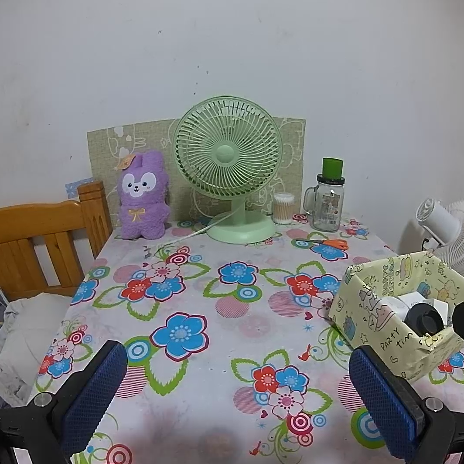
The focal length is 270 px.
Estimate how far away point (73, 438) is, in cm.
6.0
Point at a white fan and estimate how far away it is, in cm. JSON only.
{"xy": [457, 228], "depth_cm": 65.6}
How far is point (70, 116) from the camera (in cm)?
53.8
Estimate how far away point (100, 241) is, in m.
0.692
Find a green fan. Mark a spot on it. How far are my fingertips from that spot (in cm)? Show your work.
Where the fingertips would meet: at (235, 336), depth ≈ 13.1 cm
Green fan: at (227, 143), depth ≈ 45.7 cm
Ahead = object depth − fingertip depth = 45.7 − 13.1 = 32.6 cm
Right of the fingertips ≈ -1.6 cm
Down from the fingertips ≈ -26.1 cm
Straight-line distance = √(ahead² + right² + down²) = √(32.6² + (-1.6)² + (-26.1)²) = 41.8 cm
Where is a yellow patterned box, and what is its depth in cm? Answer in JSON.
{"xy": [365, 322], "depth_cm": 29.8}
